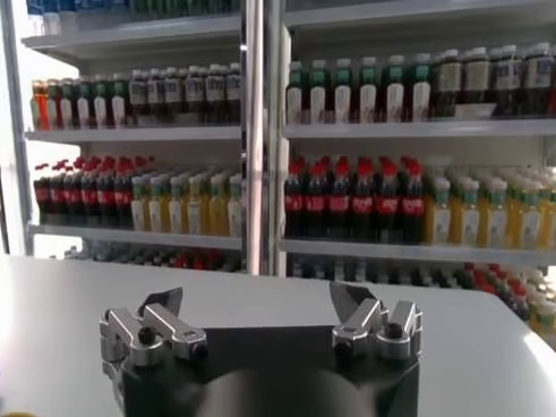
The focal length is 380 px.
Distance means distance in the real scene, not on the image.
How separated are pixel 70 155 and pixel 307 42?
3.951 feet

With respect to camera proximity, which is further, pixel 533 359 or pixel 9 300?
pixel 9 300

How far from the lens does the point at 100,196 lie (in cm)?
130.6

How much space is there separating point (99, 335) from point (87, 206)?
38.72 inches

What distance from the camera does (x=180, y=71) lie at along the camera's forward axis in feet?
4.062

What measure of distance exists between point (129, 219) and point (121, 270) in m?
0.660

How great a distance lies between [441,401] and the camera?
15.03 inches

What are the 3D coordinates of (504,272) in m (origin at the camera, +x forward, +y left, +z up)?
(1.268, -0.730, -0.208)

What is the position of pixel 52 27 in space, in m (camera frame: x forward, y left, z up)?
(1.327, 0.836, 0.669)

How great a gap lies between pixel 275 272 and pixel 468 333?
0.740m

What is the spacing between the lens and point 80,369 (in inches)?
15.98

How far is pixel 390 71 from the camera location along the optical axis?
43.91 inches

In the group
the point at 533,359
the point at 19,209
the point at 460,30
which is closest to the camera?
the point at 533,359

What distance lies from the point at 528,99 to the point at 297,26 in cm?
67.6

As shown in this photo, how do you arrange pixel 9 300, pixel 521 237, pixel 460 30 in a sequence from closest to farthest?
pixel 9 300, pixel 521 237, pixel 460 30

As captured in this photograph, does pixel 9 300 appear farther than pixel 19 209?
No

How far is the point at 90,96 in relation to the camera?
1.300 metres

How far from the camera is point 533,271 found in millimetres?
1328

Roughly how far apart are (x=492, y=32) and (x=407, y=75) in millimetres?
427

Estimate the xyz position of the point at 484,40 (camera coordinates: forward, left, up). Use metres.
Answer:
(1.317, -0.688, 0.564)

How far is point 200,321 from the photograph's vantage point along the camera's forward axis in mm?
523

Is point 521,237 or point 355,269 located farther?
point 355,269

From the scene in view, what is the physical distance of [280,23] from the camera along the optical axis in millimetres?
1105
